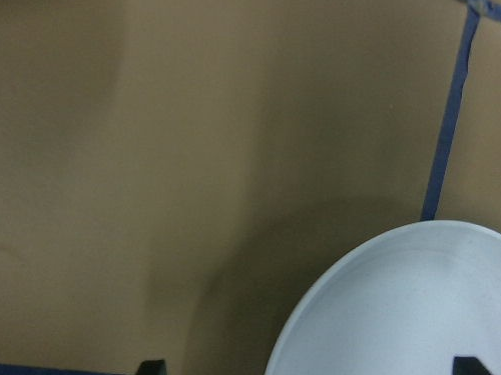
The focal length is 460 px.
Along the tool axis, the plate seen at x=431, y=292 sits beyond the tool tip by 0.112 m.
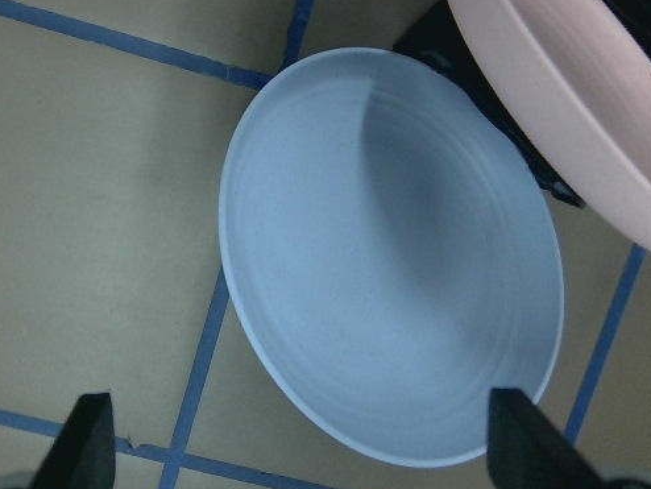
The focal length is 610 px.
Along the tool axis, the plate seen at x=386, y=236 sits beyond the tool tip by 0.180 m.
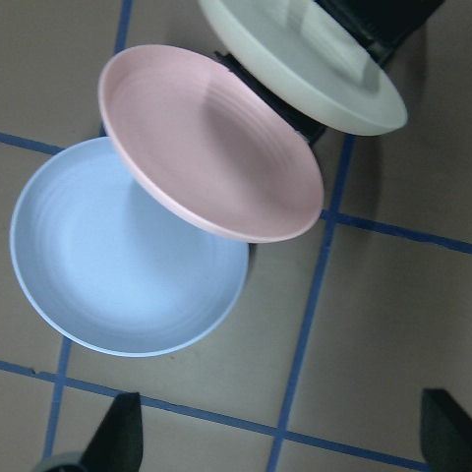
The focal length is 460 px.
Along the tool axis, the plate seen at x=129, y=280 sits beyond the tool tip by 0.272 m.
